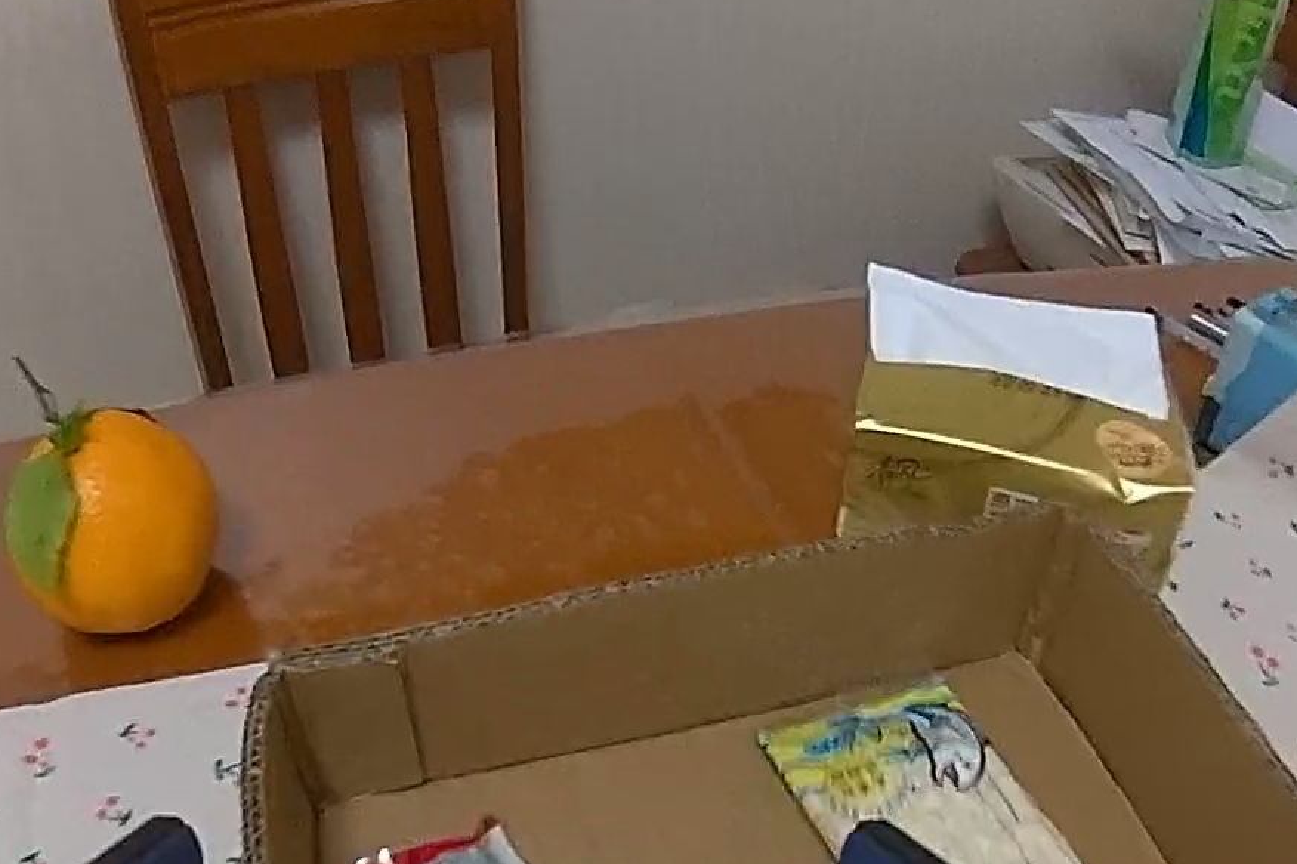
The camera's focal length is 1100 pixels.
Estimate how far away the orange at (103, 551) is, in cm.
39.3
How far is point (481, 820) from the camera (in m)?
0.32
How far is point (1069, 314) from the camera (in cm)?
42.0
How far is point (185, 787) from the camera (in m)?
0.34
